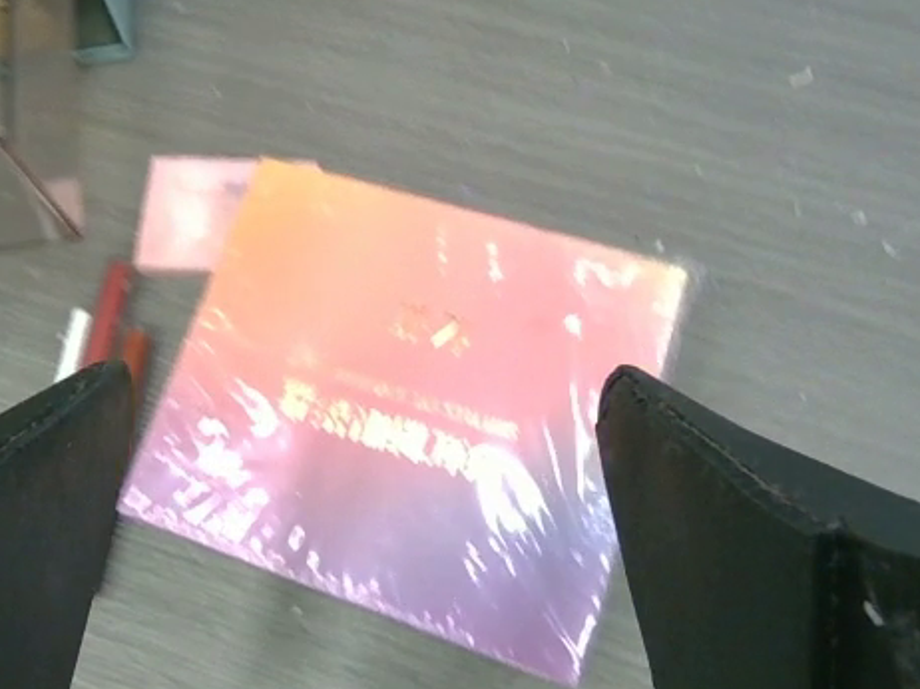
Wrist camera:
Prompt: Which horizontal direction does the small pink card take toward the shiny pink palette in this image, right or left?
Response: Right.

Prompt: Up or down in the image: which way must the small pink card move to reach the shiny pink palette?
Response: Down.

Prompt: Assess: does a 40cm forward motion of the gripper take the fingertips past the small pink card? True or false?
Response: True.

